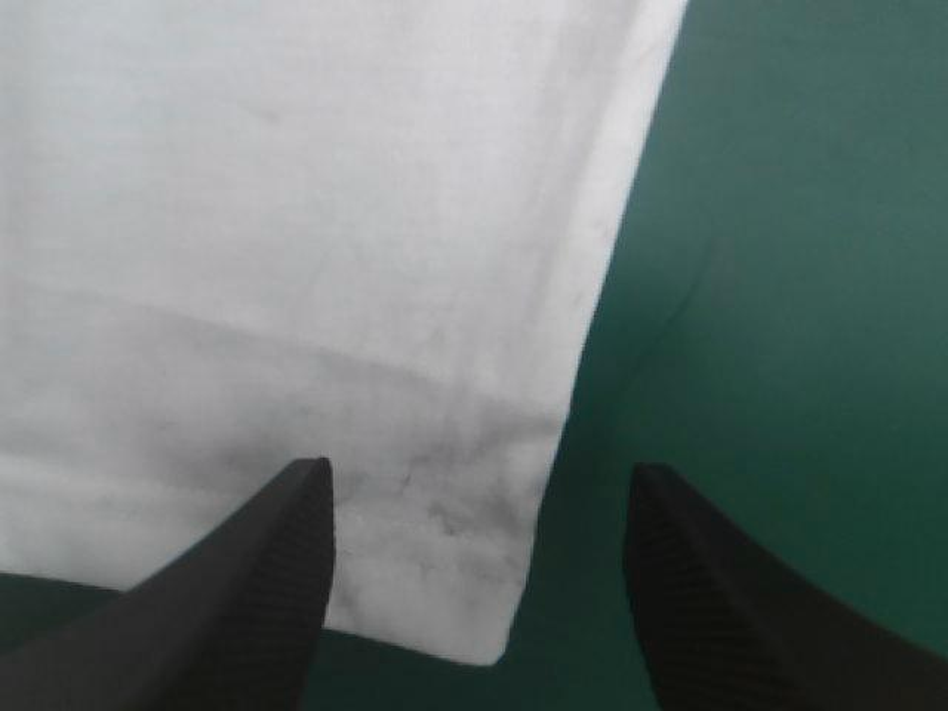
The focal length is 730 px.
### Find how much the T-shirt located at (x=328, y=222) is above or below the end effector axis, per the wrist camera.
Up 1.8 inches

### How far away along the pointing direction is the T-shirt located at (x=328, y=222) from the gripper fingertips?
Approximately 0.8 inches

### Where is the T-shirt located at (x=328, y=222) left-right relative to the gripper fingers, and how far?
Left 1.0 inches

